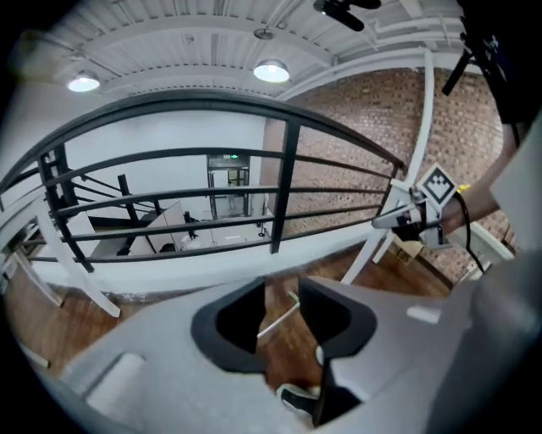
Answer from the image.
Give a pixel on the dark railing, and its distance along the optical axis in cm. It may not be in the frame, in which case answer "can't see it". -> (x=288, y=191), 66.0 cm
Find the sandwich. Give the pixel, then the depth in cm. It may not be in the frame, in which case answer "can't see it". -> can't see it
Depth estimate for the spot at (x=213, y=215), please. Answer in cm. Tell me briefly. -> Roughly 503.1 cm.
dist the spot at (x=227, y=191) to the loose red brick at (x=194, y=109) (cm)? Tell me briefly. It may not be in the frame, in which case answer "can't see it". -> can't see it
